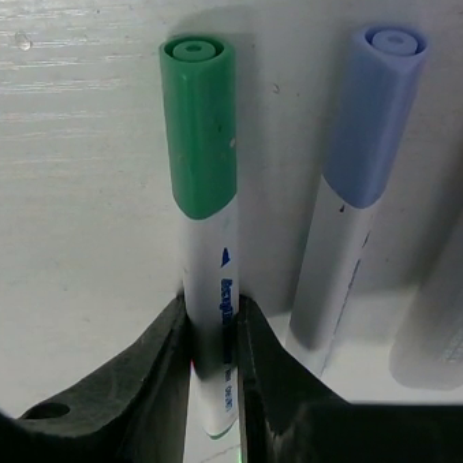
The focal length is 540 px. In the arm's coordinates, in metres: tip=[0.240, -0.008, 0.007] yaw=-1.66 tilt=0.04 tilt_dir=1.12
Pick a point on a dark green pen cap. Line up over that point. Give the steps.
Dark green pen cap: at (197, 62)
Where the gripper would land: (214, 311)
Gap right in the image: about 0.002 m
Gap up in the image: about 0.082 m
Image right, in the arm's axes = (cos(yaw), sin(yaw)) = (cos(-1.66), sin(-1.66)) = (-0.089, -0.996)
Image up, in the arm's axes = (-sin(yaw), cos(yaw)) = (0.996, -0.089)
Move = gap right * image right + gap up * image up = 0.002 * (-0.089, -0.996) + 0.082 * (0.996, -0.089) = (0.081, -0.009) m
New position = tip + move = (0.240, -0.008) + (0.081, -0.009) = (0.321, -0.017) m
Distance to move = sqrt(0.081^2 + (-0.009)^2) = 0.081 m
Lined up to begin with (within 0.02 m)? 0.081 >= 0.02, so no
